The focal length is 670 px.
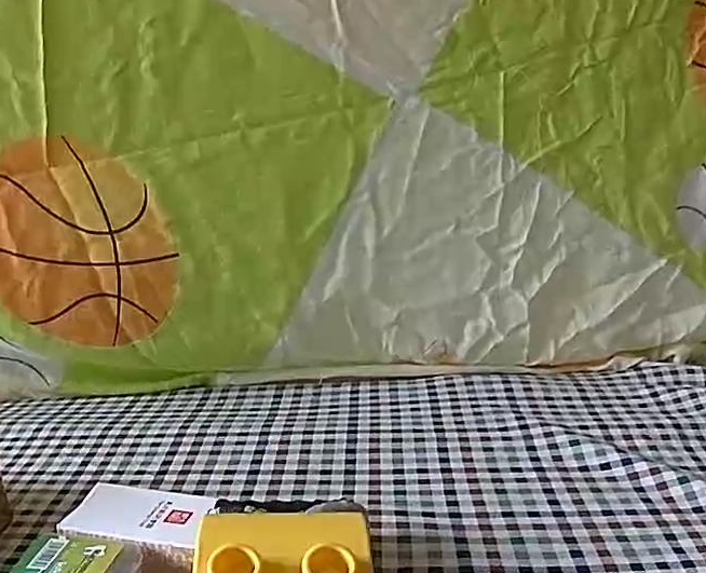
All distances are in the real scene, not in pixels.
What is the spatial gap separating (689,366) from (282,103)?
362mm

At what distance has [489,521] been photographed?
30.9 cm

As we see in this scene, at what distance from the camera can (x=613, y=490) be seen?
0.334 metres

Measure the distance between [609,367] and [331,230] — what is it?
24.2cm

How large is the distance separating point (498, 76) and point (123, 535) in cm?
38.3

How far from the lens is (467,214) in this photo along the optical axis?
0.470 m

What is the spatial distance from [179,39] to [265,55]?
5.9 cm

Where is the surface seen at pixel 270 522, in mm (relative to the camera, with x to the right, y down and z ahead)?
(-14, 42, 112)

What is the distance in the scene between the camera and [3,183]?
425 millimetres

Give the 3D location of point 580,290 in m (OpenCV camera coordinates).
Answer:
(0.173, -0.002, 0.488)

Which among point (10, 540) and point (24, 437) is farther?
point (24, 437)

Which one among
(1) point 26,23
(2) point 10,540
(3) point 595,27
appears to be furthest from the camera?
(3) point 595,27

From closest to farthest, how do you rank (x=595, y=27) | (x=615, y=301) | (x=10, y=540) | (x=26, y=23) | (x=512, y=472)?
(x=10, y=540) → (x=512, y=472) → (x=26, y=23) → (x=595, y=27) → (x=615, y=301)

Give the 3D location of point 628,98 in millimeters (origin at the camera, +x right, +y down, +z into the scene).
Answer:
(210, -152, 466)

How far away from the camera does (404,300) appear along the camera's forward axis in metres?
0.480

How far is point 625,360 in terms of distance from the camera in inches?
19.70

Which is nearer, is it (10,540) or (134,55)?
(10,540)

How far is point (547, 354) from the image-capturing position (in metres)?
0.496

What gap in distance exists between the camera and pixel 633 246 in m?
0.485

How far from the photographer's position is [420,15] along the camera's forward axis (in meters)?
0.441

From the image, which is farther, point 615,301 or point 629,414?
point 615,301

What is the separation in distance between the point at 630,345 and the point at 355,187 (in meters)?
0.248

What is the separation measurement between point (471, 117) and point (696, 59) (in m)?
0.206
